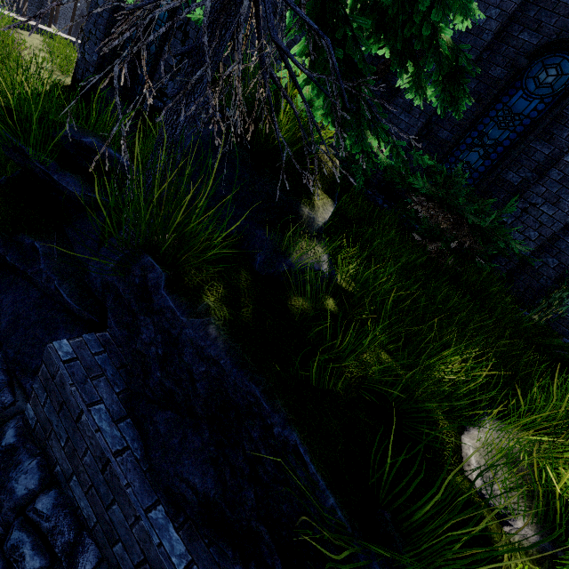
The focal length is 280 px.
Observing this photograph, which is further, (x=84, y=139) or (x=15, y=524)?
(x=84, y=139)

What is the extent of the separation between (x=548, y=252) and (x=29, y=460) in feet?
29.8

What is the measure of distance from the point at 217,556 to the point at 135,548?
0.49 m

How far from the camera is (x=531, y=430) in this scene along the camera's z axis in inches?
84.5

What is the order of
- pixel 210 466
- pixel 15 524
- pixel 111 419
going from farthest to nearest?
pixel 15 524, pixel 111 419, pixel 210 466

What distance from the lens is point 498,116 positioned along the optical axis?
6.50 metres

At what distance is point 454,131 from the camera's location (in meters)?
6.92

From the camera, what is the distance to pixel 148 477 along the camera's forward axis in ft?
5.84

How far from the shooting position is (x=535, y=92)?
614 cm

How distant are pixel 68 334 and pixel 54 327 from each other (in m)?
0.19

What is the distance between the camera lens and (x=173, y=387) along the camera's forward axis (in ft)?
6.09

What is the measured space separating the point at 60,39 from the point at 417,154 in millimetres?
19428

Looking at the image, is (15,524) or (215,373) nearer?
(215,373)

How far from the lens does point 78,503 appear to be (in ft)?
6.73

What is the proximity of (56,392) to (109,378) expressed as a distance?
362 mm

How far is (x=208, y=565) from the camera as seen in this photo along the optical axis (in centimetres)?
164

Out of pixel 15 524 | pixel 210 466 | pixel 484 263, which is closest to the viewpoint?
pixel 210 466

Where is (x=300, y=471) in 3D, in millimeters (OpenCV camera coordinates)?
(82, 982, 1493)

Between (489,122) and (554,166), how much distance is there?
170cm

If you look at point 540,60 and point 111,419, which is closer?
point 111,419

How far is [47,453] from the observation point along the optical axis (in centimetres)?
225

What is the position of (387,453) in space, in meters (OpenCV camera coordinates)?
(0.65, 1.07, 1.81)

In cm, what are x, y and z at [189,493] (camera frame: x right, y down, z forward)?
(-57, 126, 171)
